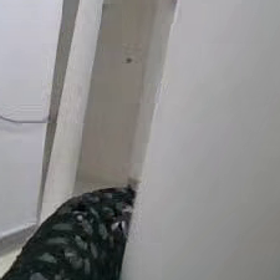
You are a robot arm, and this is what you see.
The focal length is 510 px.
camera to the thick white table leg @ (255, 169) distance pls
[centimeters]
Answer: 6.2cm.
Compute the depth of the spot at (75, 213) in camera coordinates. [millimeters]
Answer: 83mm.
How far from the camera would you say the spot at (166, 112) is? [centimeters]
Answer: 6.7cm.
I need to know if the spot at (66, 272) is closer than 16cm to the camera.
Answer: Yes.
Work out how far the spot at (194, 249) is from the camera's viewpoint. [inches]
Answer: 2.5in.
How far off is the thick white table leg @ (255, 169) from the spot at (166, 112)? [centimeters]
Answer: 1.4cm.
